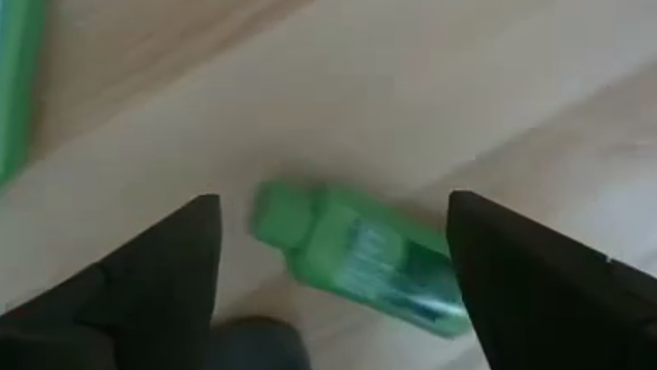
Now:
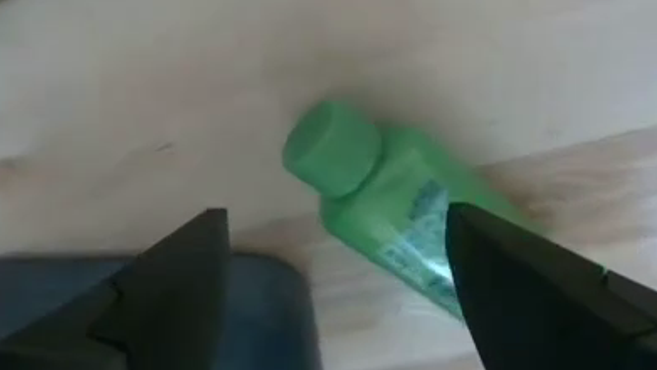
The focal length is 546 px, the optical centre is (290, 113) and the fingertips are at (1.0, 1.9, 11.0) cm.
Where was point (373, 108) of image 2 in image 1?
[305, 180]
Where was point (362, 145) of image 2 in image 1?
[300, 205]
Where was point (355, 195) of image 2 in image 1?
[306, 244]
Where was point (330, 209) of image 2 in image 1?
[292, 261]
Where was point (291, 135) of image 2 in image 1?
[249, 210]
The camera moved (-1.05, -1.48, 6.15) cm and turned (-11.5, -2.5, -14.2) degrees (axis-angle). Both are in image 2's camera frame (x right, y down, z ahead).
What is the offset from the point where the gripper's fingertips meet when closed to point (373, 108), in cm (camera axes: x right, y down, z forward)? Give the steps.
In image 1: (305, 180)
Lens distortion: small
Without the rotation = (305, 180) rotated by (11.5, 2.5, 14.2) degrees = (325, 76)
Shift in x = 325 - 373 = -48 px
Pixels from centre = 325 - 290 = 35 px
Depth = (focal length * move right - pixels from centre * move ahead) / shift = (546 * (-1.05) - 35 * 6.15) / (-48) = (-573.3 - 215.25) / (-48) = -788.55 / (-48) = 16.4 cm
Right of the camera = (x - centre x) * depth / focal length = (373 - 290) * 16.4 / 546 = 2.5 cm
Down from the camera = (y - centre y) * depth / focal length = (108 - 113) * 16.4 / 546 = -0.2 cm
Offset = (right, down, depth) - fingertips = (2.5, -0.2, 16.4) - (1.0, 1.9, 11.0) = (1.5, -2.1, 5.4) cm
Is that point where the fingertips would close? no
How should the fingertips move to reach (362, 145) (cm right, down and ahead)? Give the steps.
In image 1: (300, 205)
Lens distortion: small
Without the rotation = (300, 205) rotated by (11.5, 2.5, 14.2) degrees = (314, 98)
Shift in x = 314 - 362 = -48 px
Pixels from centre = 314 - 290 = 24 px
Depth = (focal length * move right - pixels from centre * move ahead) / shift = (546 * (-1.05) - 24 * 6.15) / (-48) = (-573.3 - 147.6) / (-48) = -720.9 / (-48) = 15.0 cm
Right of the camera = (x - centre x) * depth / focal length = (362 - 290) * 15.0 / 546 = 2.0 cm
Down from the camera = (y - centre y) * depth / focal length = (145 - 113) * 15.0 / 546 = 0.9 cm
Offset = (right, down, depth) - fingertips = (2.0, 0.9, 15.0) - (1.0, 1.9, 11.0) = (1.0, -1.0, 4.0) cm
Is that point where the fingertips would close? no
